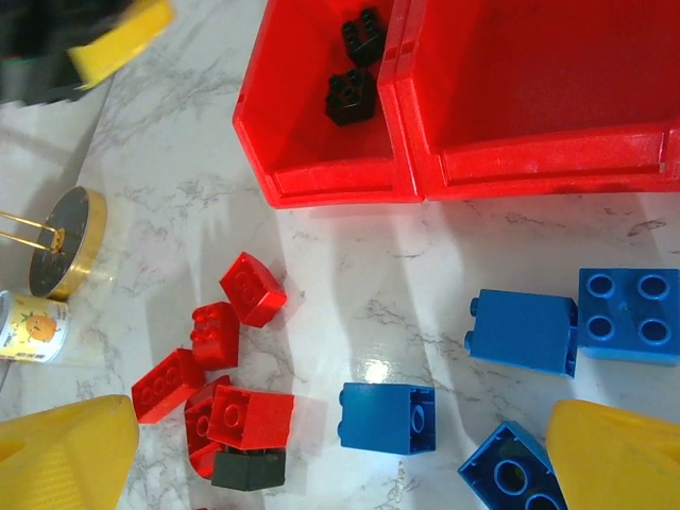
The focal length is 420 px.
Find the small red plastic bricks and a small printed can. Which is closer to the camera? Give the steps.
Small red plastic bricks: pixel (253, 287), depth ~ 29.7 cm
Small printed can: pixel (27, 324), depth ~ 45.7 cm
Compare the depths: 29.7 < 45.7
Closer: small red plastic bricks
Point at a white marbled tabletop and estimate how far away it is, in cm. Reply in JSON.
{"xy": [351, 255], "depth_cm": 28.3}
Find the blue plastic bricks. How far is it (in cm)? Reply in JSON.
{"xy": [521, 329], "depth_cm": 17.8}
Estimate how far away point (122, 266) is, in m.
0.461
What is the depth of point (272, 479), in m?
0.252
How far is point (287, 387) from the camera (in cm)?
28.0
